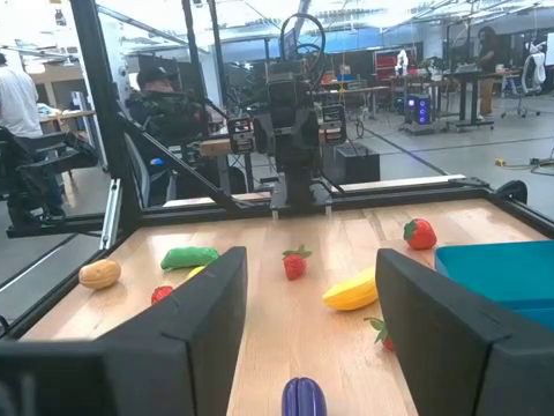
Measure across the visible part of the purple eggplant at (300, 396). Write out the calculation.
True size ≈ 3.1 cm
Edge pixels: (283, 396), (323, 396)
Size in the image = 323 - 283 = 40 px
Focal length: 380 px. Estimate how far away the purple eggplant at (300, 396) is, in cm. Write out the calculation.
Depth = focal length * true size / size in the image = 380 * 3.1 / 40 = 29.4 cm
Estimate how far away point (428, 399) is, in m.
0.078
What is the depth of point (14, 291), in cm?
221.6
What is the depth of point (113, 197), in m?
0.758
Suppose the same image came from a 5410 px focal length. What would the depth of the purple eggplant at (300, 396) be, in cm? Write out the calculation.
Depth = focal length * true size / size in the image = 5410 * 3.1 / 40 = 419.3 cm
